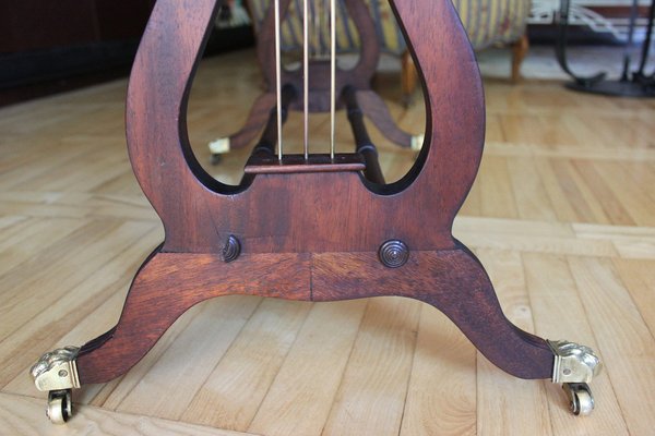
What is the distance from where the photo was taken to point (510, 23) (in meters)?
2.03

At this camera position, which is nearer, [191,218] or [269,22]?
[191,218]

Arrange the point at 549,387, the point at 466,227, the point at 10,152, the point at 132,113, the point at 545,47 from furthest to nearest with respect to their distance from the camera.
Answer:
the point at 545,47 > the point at 10,152 > the point at 466,227 > the point at 549,387 > the point at 132,113

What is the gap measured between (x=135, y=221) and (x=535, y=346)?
648 millimetres

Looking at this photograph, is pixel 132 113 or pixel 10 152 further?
pixel 10 152

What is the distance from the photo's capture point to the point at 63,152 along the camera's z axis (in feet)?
4.42

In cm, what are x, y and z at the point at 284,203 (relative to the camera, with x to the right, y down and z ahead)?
(-3, -1, 47)

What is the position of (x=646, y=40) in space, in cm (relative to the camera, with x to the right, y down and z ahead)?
(103, -57, 193)

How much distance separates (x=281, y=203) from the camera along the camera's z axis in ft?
1.54

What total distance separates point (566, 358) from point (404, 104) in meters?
1.41

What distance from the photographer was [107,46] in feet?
7.72

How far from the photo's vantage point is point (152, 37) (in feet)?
1.39

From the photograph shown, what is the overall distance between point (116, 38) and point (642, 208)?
2.13 meters

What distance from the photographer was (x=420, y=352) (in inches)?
22.7

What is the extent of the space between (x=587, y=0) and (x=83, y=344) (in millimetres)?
3595

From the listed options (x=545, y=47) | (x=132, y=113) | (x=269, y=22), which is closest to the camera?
(x=132, y=113)

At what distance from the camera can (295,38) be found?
74.2 inches

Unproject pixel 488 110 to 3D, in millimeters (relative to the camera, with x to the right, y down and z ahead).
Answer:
(474, -317, 1767)

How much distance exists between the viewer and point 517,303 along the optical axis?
26.2 inches

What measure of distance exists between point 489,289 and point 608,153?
948mm

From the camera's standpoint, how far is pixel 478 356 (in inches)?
22.3

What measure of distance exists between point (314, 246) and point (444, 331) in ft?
0.68

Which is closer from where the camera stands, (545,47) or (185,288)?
(185,288)
